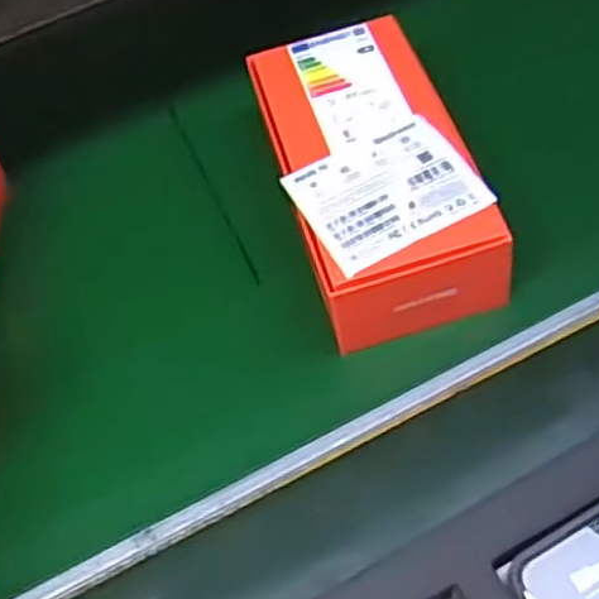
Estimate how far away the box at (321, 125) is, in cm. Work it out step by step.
Edges: (334, 31), (432, 329)
Physical span ≈ 17.6 cm
Span in the image = √((432 - 334)² + (329 - 31)²) = 314 px
Focal length ≈ 860 px
Distance from the camera = focal length · physical span / span in the image = 860 · 17.6 / 314 = 48.2 cm
